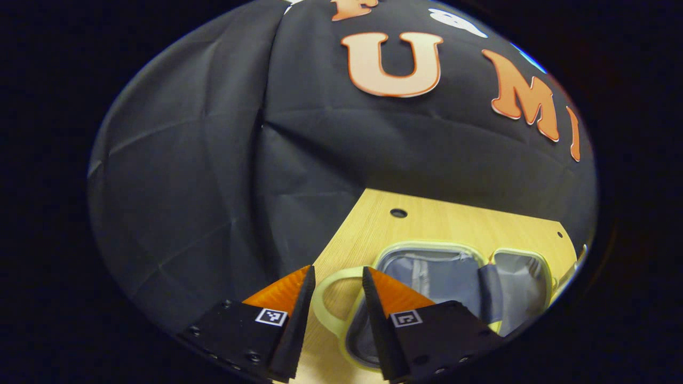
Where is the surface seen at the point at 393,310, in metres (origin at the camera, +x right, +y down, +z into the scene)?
(0.030, 0.076, 0.075)

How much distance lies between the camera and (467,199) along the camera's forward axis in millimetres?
514

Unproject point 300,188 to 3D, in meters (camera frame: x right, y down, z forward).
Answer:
(-0.162, -0.033, 0.666)

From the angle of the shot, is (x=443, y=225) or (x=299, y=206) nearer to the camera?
(x=443, y=225)

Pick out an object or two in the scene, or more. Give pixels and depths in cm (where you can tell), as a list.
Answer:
- suitcase (453, 277)
- wooden table (427, 221): 43.8 cm
- strap (488, 291)

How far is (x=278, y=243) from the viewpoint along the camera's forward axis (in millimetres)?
760

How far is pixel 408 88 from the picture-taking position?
0.380 metres

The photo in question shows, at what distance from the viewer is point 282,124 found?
1.843 feet

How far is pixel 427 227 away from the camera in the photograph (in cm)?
41.1

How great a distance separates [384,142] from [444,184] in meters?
0.271

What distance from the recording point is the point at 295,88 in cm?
47.7

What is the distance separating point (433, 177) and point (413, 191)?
3.88 inches

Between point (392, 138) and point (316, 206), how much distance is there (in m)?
0.415

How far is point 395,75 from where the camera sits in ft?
1.207

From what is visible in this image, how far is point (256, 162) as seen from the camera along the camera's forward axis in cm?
60.0

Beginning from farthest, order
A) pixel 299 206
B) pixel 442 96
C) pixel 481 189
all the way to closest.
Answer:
pixel 299 206, pixel 481 189, pixel 442 96

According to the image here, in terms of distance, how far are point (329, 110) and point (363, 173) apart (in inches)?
11.07

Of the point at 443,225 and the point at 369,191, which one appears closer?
the point at 443,225
